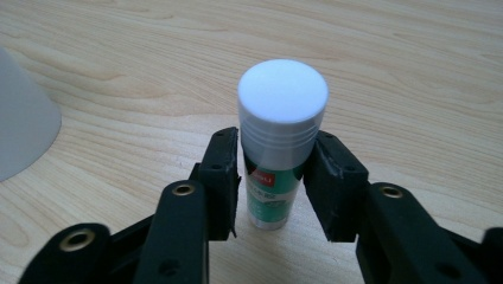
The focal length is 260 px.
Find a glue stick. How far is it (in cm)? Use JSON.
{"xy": [281, 88], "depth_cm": 7.6}
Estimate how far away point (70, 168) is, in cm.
17.0
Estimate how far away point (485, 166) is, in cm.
16.6
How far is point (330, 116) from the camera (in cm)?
19.2
